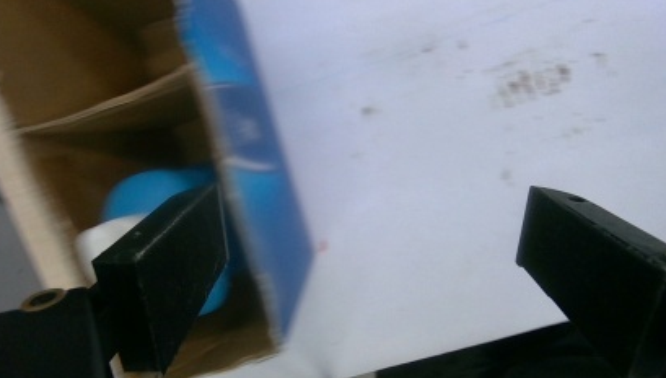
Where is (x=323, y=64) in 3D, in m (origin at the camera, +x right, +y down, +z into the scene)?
(-0.009, -0.113, 0.321)

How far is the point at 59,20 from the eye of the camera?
225 mm

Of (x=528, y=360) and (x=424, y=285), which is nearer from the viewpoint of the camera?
(x=424, y=285)

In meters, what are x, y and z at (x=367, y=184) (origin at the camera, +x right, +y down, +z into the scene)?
(0.033, -0.004, 0.336)

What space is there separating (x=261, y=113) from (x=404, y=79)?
0.440 feet

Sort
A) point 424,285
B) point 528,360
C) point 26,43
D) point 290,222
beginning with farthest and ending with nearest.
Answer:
point 528,360 → point 424,285 → point 290,222 → point 26,43

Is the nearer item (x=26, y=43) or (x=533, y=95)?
(x=26, y=43)

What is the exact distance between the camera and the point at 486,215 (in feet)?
1.10

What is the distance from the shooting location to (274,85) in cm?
32.5

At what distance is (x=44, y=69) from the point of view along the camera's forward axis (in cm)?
20.3

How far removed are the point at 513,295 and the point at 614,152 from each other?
0.16 metres

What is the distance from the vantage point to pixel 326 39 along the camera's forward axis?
12.52 inches

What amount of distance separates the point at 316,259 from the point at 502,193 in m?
0.19

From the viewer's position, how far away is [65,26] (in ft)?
0.75

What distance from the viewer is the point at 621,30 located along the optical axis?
0.31 m

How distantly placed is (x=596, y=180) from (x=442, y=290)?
0.18 metres

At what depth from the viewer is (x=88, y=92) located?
0.23 m

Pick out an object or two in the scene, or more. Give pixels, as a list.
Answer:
- blue-and-white bottle [142, 209]
- cardboard divider [106, 121]
